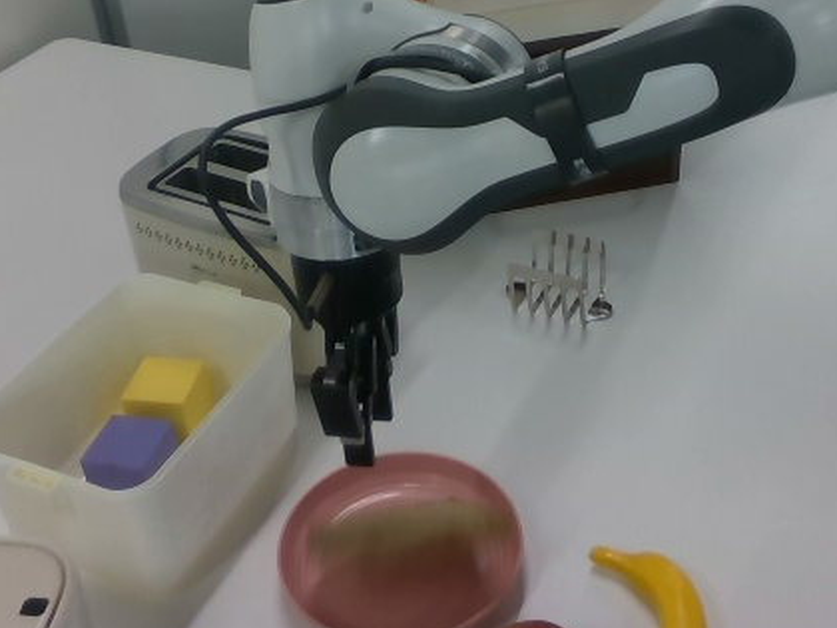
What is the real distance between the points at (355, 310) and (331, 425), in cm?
8.9
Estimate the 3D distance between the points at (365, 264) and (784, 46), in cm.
32.2
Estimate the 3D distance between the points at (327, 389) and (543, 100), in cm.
28.9
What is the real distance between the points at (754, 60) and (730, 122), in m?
0.033
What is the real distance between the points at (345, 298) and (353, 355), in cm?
4.5
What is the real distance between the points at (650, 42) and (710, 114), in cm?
4.6
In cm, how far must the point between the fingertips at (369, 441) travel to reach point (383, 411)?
2.6
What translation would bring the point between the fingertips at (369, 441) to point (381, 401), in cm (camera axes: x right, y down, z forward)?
0.9, -2.8, 1.0
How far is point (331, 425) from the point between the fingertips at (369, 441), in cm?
7.6
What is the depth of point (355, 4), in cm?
71.9
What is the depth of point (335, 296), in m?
0.803
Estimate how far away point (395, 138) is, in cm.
62.9
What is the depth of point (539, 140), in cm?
61.5
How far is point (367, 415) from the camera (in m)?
0.851
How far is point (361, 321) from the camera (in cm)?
81.3
